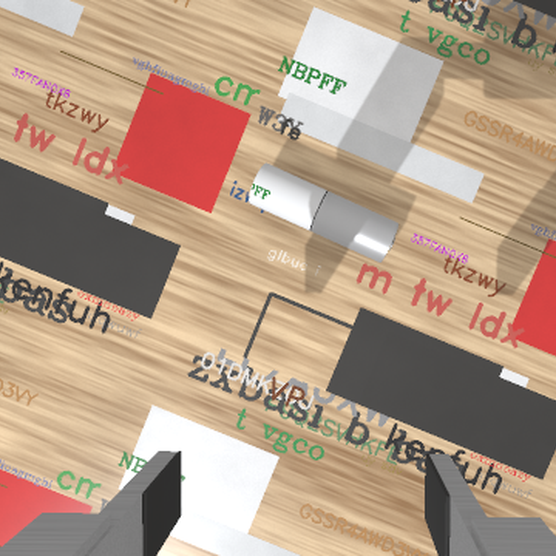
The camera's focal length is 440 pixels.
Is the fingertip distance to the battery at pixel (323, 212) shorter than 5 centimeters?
No.
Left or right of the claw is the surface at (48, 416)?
left
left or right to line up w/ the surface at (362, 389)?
right
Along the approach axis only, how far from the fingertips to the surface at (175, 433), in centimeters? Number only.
8
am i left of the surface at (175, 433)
No.
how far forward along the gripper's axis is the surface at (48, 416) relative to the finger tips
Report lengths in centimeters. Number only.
8
